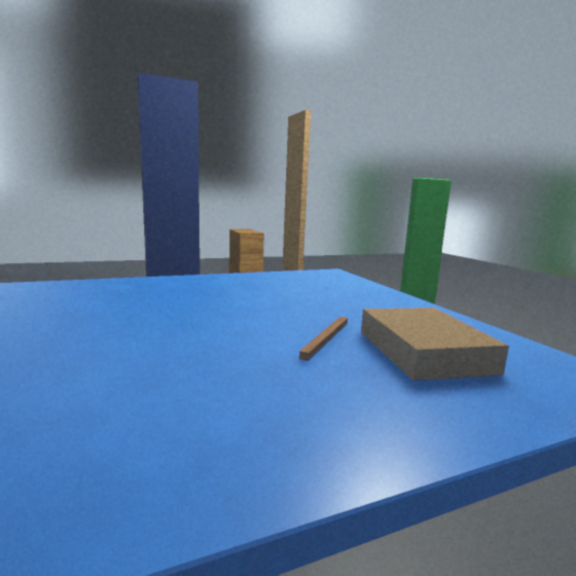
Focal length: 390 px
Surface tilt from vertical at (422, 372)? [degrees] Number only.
0

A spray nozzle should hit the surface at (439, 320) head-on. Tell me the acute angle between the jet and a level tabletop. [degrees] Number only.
90

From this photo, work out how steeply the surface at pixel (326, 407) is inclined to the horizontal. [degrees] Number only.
0

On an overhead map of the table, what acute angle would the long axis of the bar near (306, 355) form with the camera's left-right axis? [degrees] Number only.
65

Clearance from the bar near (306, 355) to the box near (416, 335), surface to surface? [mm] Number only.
28

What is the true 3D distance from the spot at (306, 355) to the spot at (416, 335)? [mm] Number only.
126

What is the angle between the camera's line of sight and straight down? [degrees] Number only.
76

